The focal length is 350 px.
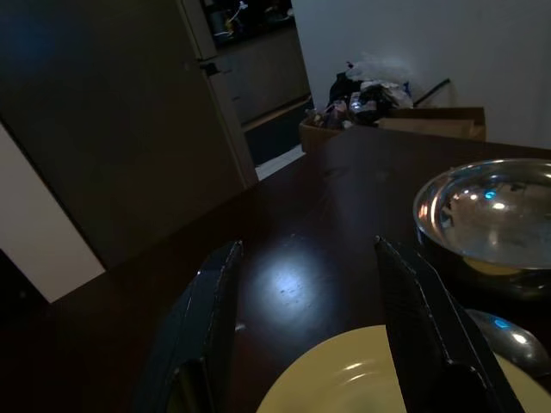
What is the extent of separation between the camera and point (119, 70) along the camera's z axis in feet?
2.766

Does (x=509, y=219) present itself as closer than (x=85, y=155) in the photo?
Yes

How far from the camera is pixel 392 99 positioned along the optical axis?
1.477 metres

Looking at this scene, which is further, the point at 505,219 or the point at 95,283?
the point at 95,283

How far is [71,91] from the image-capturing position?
0.824 m

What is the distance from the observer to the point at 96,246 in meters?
0.898

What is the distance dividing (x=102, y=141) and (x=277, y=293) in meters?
0.689

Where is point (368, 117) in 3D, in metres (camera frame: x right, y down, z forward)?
(0.386, -0.376, 1.496)

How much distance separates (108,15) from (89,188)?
0.411 m

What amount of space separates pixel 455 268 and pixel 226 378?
0.877ft

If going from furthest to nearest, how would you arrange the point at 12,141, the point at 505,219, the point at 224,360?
1. the point at 12,141
2. the point at 505,219
3. the point at 224,360

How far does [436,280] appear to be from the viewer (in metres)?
0.079

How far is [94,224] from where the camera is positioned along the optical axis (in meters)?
0.883

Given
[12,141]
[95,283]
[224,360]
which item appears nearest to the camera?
[224,360]

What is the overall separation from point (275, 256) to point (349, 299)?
0.391ft

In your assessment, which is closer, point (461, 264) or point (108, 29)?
point (461, 264)

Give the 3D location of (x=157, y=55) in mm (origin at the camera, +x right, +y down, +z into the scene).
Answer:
(-298, -371, 864)

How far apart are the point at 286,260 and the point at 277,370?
14.8cm

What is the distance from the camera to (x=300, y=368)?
0.271m

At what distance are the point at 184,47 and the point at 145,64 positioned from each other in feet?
0.354

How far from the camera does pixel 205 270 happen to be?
86 mm

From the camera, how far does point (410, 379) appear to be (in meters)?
0.080

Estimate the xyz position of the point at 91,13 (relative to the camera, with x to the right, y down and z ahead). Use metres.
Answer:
(-0.435, -0.448, 0.812)
